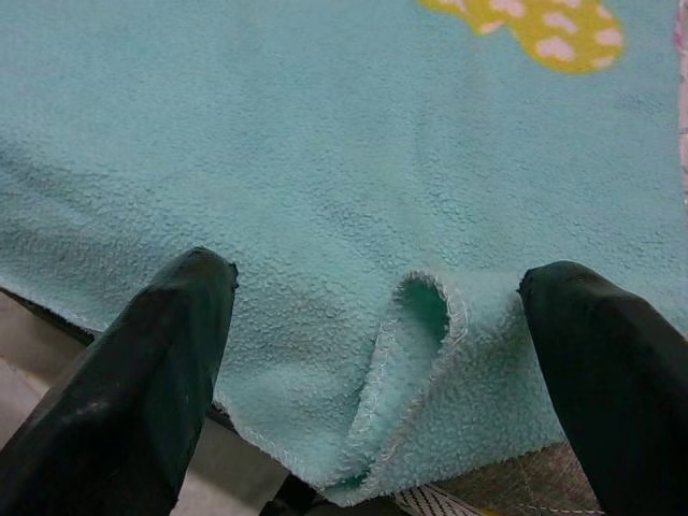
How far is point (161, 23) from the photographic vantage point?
0.614ft

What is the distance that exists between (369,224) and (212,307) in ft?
0.22

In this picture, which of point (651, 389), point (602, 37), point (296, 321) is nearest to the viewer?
point (651, 389)

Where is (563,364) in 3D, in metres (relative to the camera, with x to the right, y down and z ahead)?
(0.042, 0.021, 0.083)

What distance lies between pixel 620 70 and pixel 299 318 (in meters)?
0.20

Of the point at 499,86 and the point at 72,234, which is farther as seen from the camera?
the point at 499,86

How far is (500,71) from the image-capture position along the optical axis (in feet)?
0.63

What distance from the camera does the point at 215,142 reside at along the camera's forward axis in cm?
15.4

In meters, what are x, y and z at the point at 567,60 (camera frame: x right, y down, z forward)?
(0.105, -0.092, 0.205)

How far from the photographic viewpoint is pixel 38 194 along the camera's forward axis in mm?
142

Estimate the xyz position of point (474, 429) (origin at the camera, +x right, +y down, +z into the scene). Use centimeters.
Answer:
(3.2, 4.3, 10.7)

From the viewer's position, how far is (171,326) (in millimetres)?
66

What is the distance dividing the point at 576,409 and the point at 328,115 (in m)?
0.13

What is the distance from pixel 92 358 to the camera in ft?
0.20

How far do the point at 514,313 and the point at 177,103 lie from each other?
13.9cm

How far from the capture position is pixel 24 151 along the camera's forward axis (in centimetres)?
14.7

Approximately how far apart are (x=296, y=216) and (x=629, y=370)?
0.321 feet

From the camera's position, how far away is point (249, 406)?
131mm

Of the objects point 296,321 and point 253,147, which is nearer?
point 296,321

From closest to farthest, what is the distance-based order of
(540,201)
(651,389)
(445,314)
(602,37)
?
(651,389) → (445,314) → (540,201) → (602,37)

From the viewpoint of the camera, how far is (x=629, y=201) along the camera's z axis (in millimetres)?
160

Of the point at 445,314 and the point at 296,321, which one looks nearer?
the point at 445,314

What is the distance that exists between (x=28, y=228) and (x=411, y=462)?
139 mm
